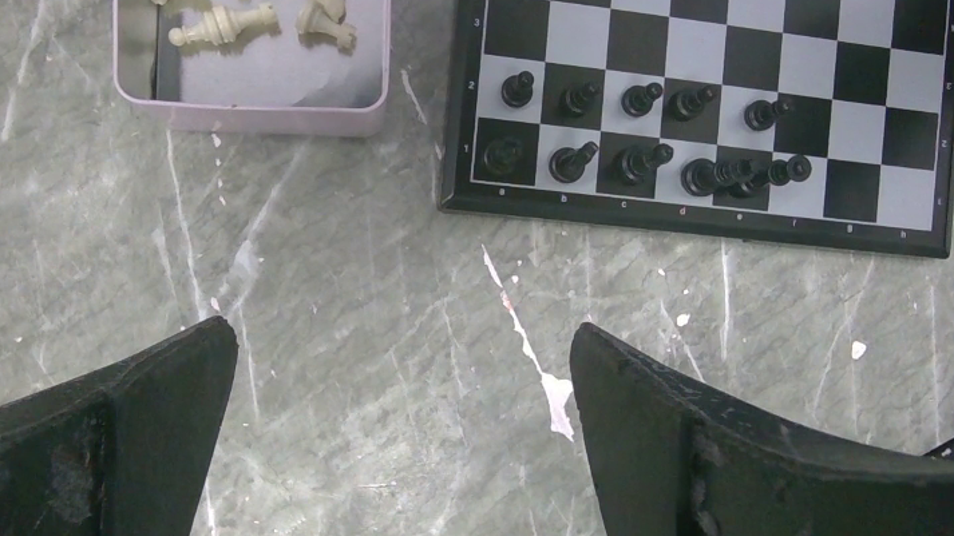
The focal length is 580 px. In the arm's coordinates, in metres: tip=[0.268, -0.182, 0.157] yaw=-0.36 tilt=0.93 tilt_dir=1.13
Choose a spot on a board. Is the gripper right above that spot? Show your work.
Board: pixel (889, 138)
Going straight down, the gripper lands at: (382, 305)
Offset right in the image ≈ 0.270 m
Offset up in the image ≈ 0.093 m
Image right, in the arm's axes = (cos(yaw), sin(yaw)) = (cos(-0.36), sin(-0.36)) = (0.936, -0.352)
Image up, in the arm's axes = (-sin(yaw), cos(yaw)) = (0.352, 0.936)
Move = offset right × image right + offset up × image up = 0.270 × (0.936, -0.352) + 0.093 × (0.352, 0.936) = (0.285, -0.008) m
Goal = tip + move = (0.268, -0.182) + (0.285, -0.008) = (0.553, -0.190) m
Length of the move = √(0.285² + (-0.008)²) = 0.285 m
Lined up (within 0.02 m)? 0.285 ≥ 0.02, so no
